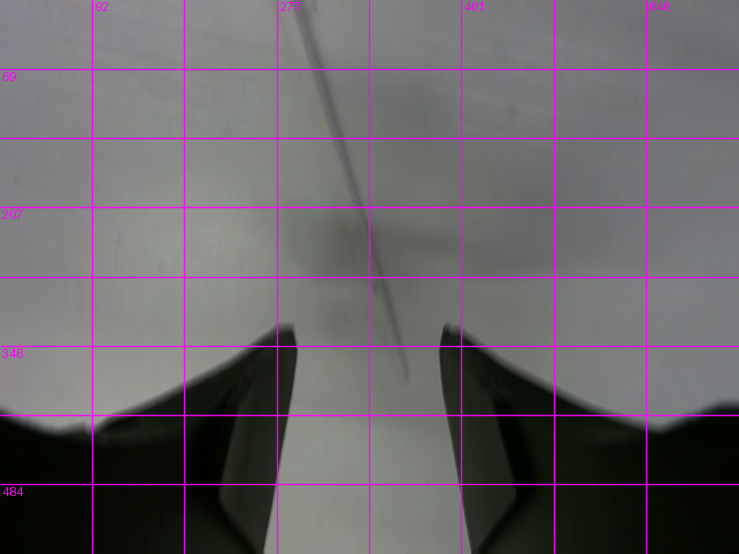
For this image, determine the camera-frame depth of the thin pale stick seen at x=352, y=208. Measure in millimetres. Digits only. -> 154
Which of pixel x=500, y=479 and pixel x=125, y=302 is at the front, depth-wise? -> pixel x=500, y=479
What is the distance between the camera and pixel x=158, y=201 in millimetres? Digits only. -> 151
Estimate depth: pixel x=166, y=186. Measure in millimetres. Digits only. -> 149
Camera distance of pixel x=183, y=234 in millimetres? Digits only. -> 158
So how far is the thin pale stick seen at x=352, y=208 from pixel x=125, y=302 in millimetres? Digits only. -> 94
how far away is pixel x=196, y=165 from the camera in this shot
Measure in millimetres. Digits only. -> 146
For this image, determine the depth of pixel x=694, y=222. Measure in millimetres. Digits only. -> 160
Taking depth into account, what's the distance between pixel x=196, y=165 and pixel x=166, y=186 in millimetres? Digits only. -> 13
